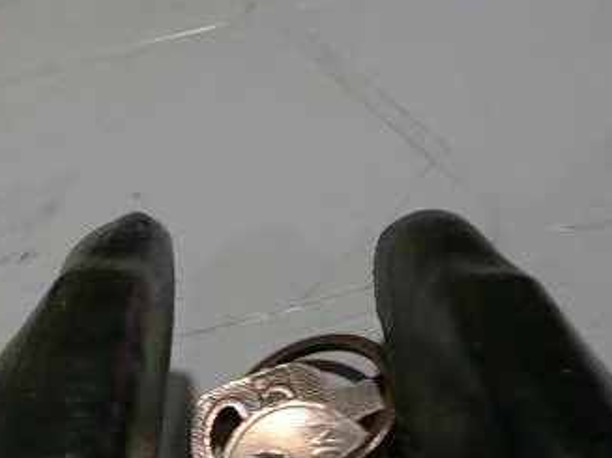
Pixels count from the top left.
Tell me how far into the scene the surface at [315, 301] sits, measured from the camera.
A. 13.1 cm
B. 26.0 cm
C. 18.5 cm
A. 13.1 cm
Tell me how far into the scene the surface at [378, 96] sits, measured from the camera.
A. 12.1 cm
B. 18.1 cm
B. 18.1 cm
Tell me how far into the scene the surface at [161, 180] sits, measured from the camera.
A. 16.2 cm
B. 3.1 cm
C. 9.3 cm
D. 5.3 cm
A. 16.2 cm
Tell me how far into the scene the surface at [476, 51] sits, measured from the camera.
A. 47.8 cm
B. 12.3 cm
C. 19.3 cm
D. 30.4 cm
C. 19.3 cm
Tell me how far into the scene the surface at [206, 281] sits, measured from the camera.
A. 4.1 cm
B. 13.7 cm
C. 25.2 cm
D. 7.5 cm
B. 13.7 cm
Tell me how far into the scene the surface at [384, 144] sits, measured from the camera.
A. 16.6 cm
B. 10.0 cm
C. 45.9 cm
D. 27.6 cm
A. 16.6 cm
